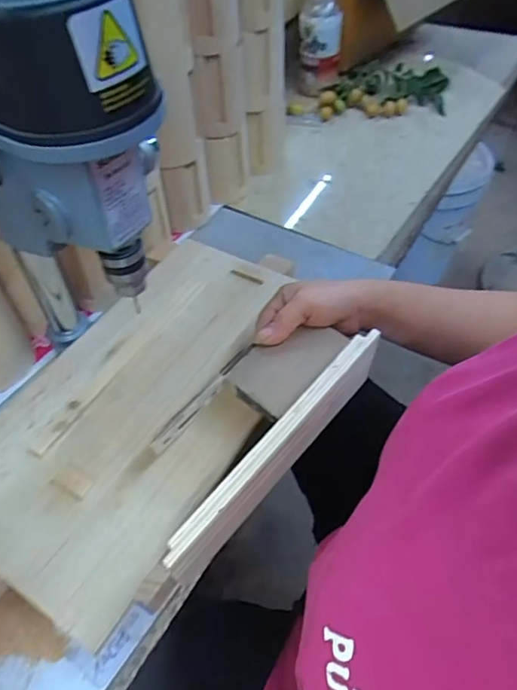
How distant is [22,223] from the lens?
0.340 m

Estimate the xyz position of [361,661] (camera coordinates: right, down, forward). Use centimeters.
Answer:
(4.1, 12.8, 20.6)

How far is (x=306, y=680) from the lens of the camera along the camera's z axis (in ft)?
0.772

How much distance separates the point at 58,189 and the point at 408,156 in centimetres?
63.5

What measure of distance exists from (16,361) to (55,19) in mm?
380

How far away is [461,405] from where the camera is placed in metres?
0.262

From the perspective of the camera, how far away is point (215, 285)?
561 mm

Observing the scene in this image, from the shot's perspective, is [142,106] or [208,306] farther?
[208,306]

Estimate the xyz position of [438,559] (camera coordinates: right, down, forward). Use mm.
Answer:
(73, 87, 207)

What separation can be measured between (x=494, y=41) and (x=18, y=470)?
1.212m

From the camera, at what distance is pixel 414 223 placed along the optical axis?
71.5 cm

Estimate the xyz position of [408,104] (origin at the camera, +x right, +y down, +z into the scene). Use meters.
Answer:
(0.265, -0.426, 0.890)

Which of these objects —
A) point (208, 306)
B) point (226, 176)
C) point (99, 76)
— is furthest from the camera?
point (226, 176)

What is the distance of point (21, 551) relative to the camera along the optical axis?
38.0 cm

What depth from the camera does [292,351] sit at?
0.431 metres

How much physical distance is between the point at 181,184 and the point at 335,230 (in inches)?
8.24

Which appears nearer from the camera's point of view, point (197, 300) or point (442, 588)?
point (442, 588)

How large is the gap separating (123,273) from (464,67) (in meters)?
0.928

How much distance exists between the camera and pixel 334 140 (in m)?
0.826

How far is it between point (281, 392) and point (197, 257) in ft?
0.810

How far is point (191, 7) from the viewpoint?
59.2 centimetres

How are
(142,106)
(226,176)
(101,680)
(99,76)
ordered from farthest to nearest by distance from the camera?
1. (226,176)
2. (101,680)
3. (142,106)
4. (99,76)

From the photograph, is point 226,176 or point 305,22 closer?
point 226,176
